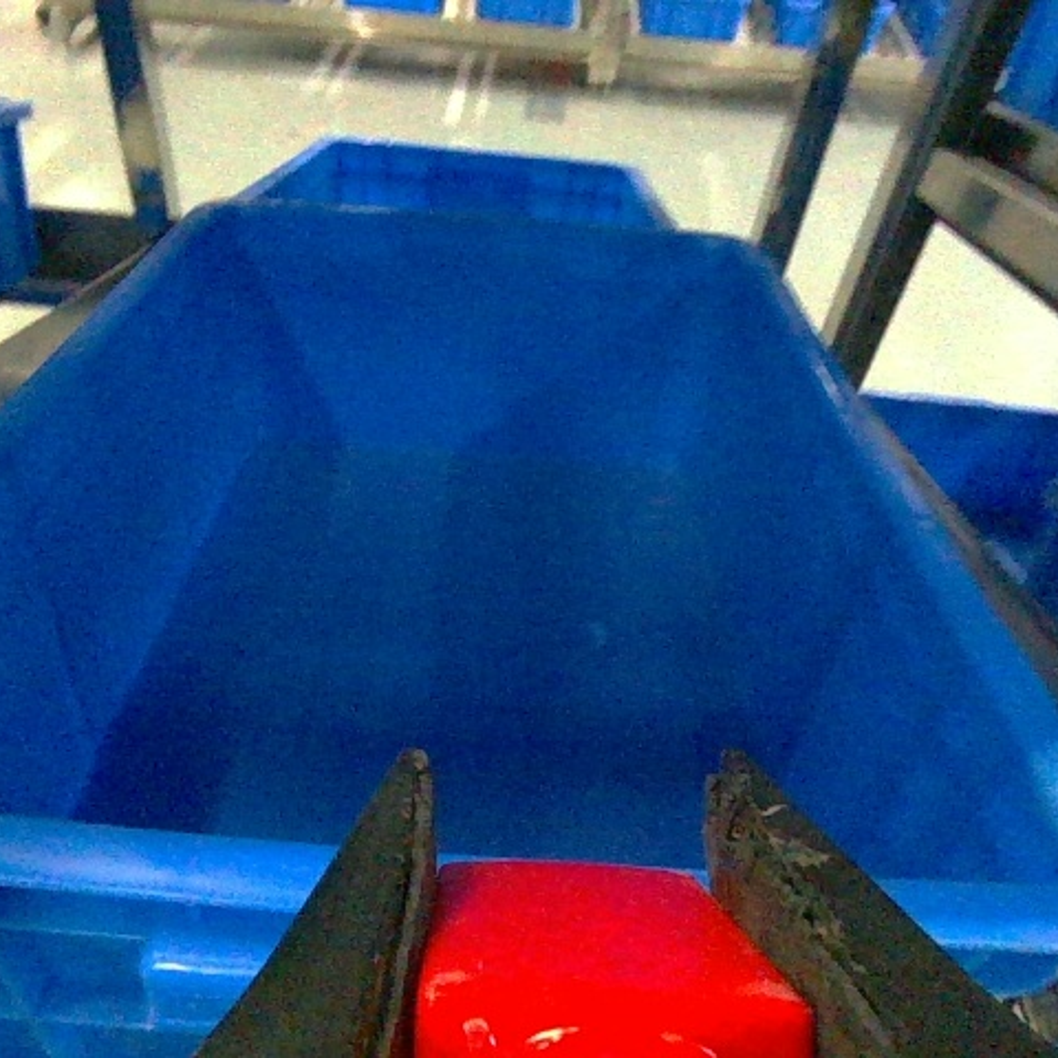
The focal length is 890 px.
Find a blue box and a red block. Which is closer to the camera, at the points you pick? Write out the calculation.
Blue box: pixel (340, 170), depth ≈ 91.3 cm
Red block: pixel (560, 959), depth ≈ 7.3 cm
Comparison: 7.3 < 91.3
Closer: red block
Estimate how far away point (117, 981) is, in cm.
21.1
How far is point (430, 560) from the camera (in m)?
0.527
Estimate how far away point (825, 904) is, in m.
0.071
